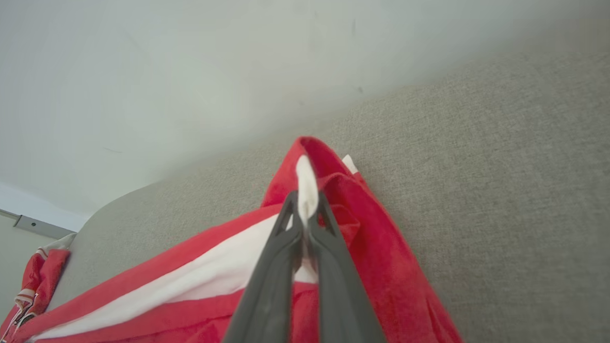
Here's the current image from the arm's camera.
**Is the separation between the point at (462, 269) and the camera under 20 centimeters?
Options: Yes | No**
Yes

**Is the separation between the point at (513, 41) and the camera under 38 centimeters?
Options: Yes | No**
Yes

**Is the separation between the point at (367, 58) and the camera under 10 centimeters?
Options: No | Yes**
No

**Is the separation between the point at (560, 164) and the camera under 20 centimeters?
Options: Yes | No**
Yes

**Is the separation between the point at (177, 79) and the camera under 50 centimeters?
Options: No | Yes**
Yes

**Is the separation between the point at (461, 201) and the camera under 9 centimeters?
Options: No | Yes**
No

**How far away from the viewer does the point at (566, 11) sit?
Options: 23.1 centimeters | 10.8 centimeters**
23.1 centimeters

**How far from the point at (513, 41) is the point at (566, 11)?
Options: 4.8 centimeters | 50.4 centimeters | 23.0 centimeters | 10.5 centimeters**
4.8 centimeters

